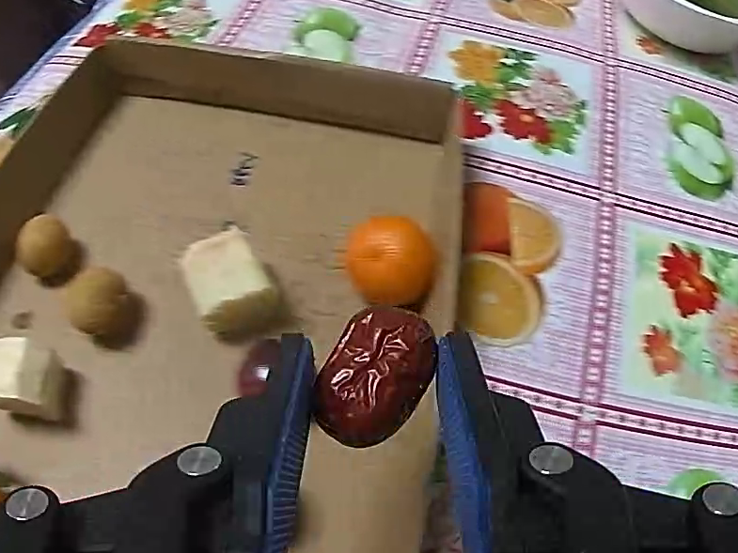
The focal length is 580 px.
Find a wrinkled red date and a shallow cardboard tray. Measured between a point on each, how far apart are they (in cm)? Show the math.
Wrinkled red date: pixel (378, 371), depth ≈ 11.4 cm
Shallow cardboard tray: pixel (158, 146), depth ≈ 29.2 cm
Gap across the image ≈ 13.1 cm
Depth gap = 29.2 − 11.4 = 17.8 cm
Straight-line distance = √(gap across the image² + depth gap²) = √(13.1² + 17.8²) = 22.1 cm
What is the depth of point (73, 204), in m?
0.263
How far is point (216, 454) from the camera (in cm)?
7.9
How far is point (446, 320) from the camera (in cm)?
19.9
